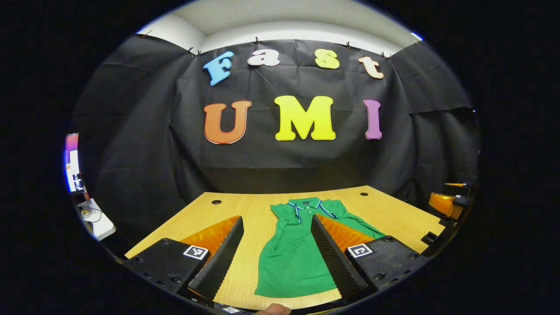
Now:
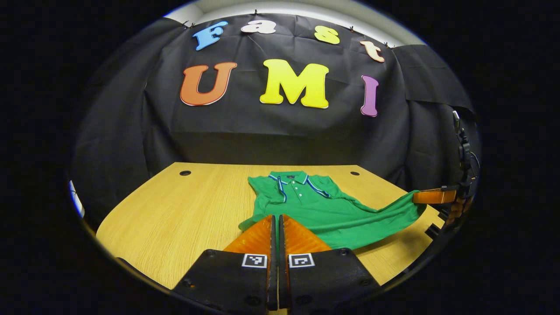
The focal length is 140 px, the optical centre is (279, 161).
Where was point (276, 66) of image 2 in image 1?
[286, 103]
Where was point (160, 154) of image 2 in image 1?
[191, 185]
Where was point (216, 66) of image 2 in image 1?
[233, 105]
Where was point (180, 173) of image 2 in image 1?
[212, 202]
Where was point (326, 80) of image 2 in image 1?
[331, 111]
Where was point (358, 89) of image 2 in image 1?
[361, 115]
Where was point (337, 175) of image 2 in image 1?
[346, 197]
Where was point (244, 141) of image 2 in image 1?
[265, 174]
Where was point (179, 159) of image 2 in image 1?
[209, 190]
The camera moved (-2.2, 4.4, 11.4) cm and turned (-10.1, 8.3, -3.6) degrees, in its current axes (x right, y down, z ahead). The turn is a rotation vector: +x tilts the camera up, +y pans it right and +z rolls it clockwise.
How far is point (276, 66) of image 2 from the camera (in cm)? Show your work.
In image 1: (286, 103)
Lens distortion: too large to triangulate
Depth by eye ~ 55.2 cm
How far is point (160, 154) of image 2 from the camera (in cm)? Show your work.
In image 1: (191, 185)
Lens distortion: too large to triangulate
Depth by eye ~ 57.2 cm
